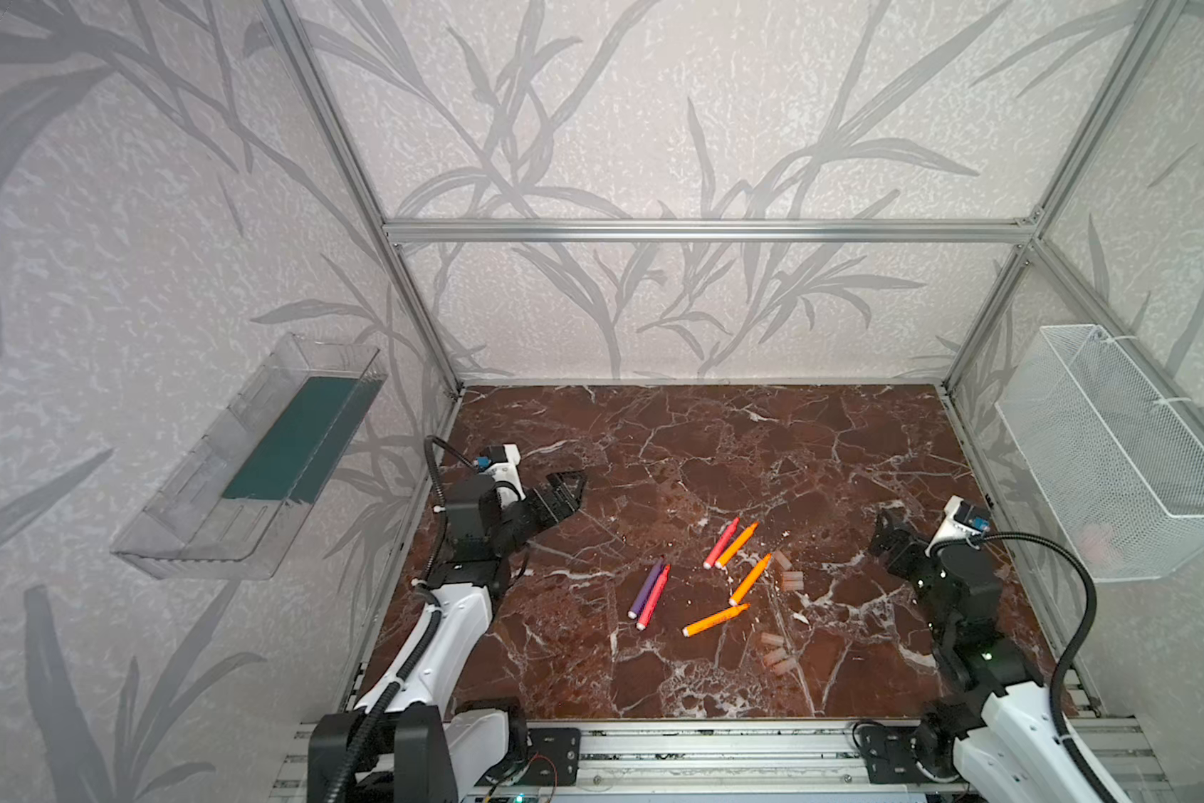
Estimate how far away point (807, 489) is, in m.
1.046
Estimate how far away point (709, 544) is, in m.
0.976
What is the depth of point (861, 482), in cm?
106.5
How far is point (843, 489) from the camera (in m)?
1.055
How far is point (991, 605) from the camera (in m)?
0.601
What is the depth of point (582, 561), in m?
0.950
